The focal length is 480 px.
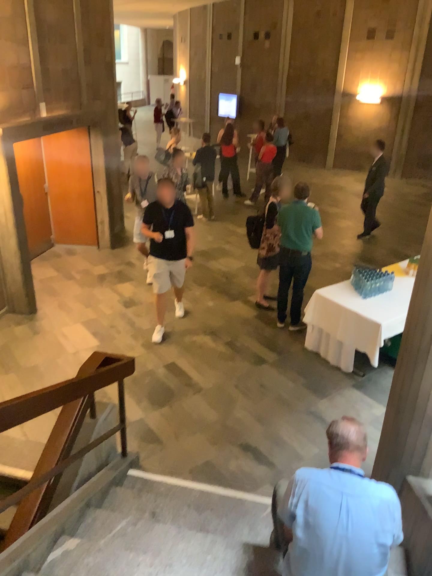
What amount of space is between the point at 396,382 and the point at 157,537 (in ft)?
5.72

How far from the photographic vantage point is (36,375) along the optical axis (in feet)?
15.1

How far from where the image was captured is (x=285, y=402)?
4.67 m

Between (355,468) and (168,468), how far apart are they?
6.54 feet

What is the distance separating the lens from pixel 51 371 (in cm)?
469

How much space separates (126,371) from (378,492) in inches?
74.1

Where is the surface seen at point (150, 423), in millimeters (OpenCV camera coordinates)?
(-582, 1277, 4336)

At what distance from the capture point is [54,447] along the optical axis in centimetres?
274

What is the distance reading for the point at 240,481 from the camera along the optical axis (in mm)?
3723

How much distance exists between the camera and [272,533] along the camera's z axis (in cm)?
224

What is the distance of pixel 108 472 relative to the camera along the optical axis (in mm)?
3367

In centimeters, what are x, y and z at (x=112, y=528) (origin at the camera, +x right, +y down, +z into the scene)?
(-61, 146, 283)

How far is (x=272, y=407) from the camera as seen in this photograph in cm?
459

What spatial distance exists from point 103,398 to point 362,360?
2695mm

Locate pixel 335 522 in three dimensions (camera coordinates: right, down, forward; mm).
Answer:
(509, 1018, 2031)

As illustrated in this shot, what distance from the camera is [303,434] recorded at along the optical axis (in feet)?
14.0
